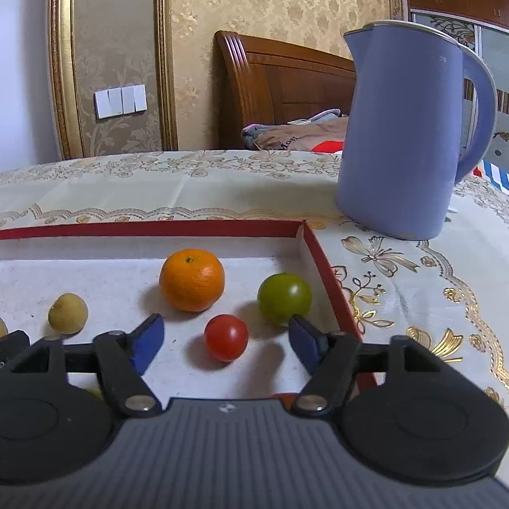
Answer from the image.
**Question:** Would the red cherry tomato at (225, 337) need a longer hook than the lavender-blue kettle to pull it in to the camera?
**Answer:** No

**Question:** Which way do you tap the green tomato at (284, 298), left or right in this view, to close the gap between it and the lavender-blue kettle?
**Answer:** Right

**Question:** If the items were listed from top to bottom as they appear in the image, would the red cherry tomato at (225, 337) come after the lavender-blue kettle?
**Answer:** Yes

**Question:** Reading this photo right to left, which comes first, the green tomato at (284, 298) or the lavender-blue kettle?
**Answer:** The lavender-blue kettle

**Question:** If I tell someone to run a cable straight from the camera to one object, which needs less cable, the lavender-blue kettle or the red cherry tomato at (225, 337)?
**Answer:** The red cherry tomato

